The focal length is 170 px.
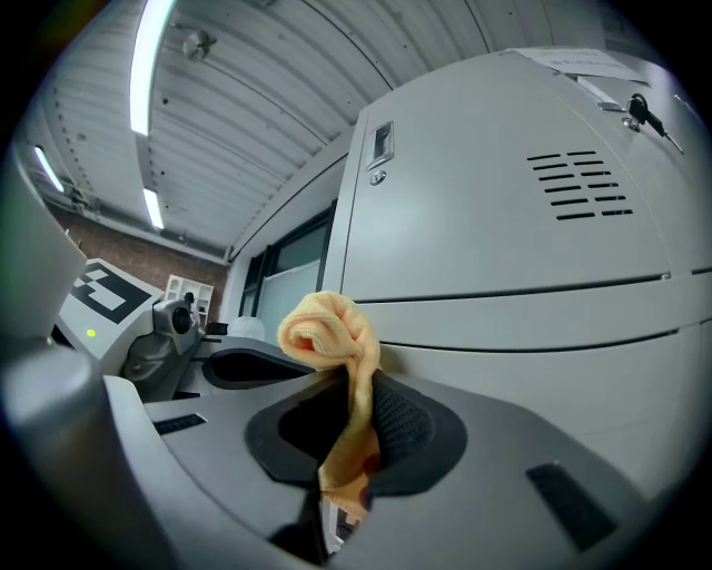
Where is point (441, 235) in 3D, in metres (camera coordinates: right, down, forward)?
(0.061, -0.037, 0.113)

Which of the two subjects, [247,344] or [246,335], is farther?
[246,335]

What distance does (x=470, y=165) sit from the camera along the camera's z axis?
0.107 metres

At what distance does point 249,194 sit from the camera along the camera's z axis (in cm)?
188.9

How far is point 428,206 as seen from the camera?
4.95 inches

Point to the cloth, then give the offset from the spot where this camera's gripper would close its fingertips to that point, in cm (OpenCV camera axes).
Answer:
(328, 335), offset (-1.1, -2.4, -1.0)

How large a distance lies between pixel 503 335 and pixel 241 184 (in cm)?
262.7

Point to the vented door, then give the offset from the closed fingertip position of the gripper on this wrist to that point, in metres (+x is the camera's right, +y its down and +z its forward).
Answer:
(501, 224), offset (0.100, -0.093, -0.020)

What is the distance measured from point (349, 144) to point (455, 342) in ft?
5.192

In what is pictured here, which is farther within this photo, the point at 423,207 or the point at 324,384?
the point at 423,207

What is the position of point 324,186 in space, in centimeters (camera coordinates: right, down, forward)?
(-32.9, -95.9, 146.5)

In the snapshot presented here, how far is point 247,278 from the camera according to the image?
3127 mm

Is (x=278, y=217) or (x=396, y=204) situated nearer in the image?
(x=396, y=204)

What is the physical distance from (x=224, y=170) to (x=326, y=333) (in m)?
2.526

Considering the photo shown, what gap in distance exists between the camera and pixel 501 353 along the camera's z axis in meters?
0.072

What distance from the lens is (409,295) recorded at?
0.118 m

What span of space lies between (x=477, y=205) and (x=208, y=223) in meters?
3.934

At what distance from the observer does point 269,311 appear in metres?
2.138

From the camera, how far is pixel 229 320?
278.9 centimetres
